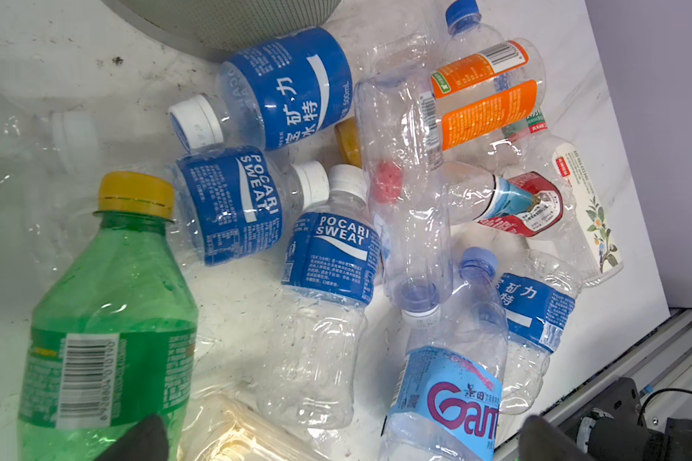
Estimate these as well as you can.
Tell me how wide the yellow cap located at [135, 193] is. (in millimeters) My estimate is 16 mm.
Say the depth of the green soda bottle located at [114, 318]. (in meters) Roughly 0.133 m.
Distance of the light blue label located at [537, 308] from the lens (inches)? 11.5 in.
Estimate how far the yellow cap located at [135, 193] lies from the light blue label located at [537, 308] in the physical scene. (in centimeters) It's about 29.5 cm.
